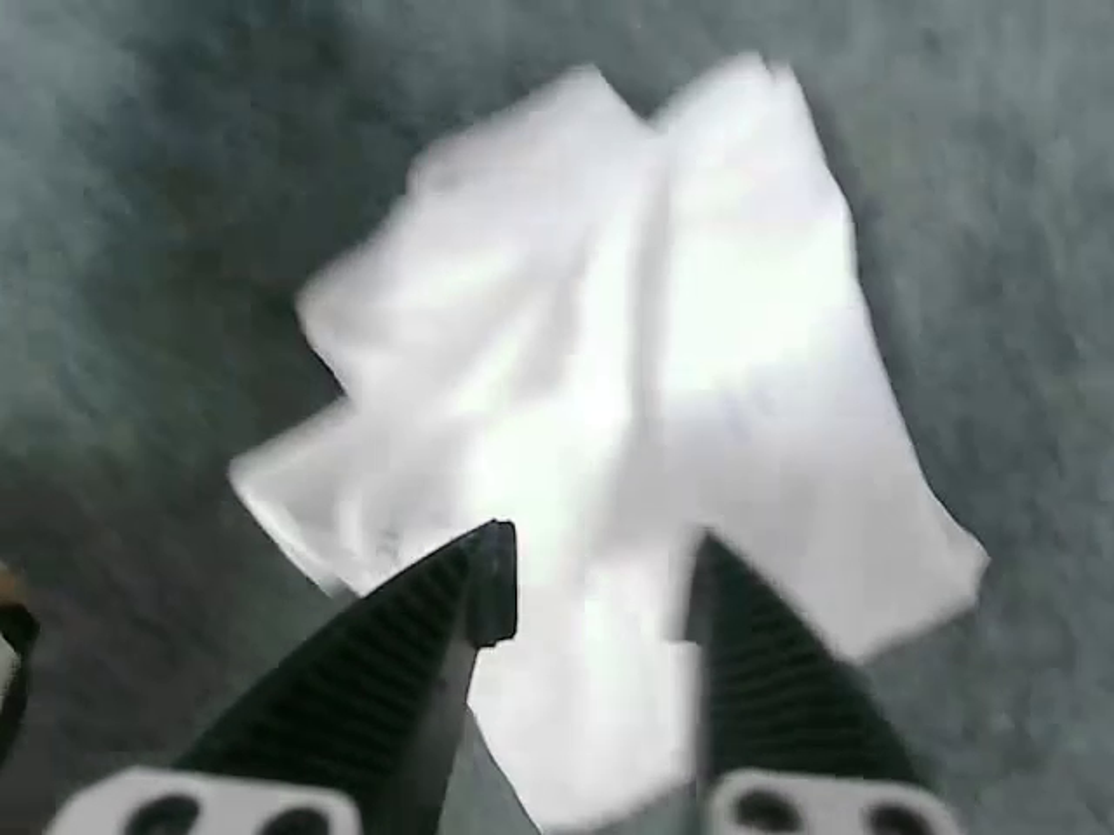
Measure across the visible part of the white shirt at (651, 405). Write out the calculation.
Real size: about 16.7 cm
Endpoints: (354, 591), (857, 278)
Size in the image = sqrt((857 - 354)^2 + (591 - 278)^2) = 592 px
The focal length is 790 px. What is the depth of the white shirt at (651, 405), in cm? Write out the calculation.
Distance from the camera = focal length * real size / size in the image = 790 * 16.7 / 592 = 22.3 cm
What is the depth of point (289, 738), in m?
0.083
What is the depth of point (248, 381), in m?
0.220
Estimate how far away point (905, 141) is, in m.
0.211
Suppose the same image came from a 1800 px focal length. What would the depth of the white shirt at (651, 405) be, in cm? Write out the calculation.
Distance from the camera = focal length * real size / size in the image = 1800 * 16.7 / 592 = 50.8 cm
